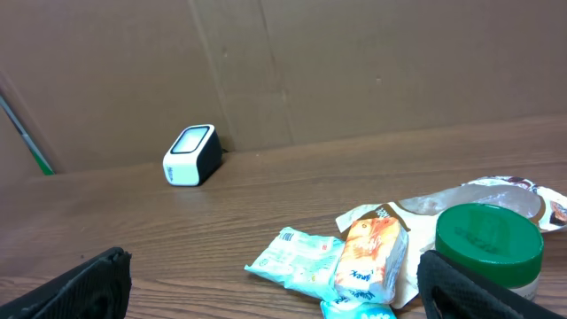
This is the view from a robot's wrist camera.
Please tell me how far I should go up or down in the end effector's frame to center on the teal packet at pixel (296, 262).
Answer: 0.159 metres down
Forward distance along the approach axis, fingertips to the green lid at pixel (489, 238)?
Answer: 0.092 metres
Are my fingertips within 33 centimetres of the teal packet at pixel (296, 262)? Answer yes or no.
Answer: yes
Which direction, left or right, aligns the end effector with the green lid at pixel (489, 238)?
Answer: right
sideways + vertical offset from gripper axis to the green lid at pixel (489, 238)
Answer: 0.150 metres right; 0.067 metres down
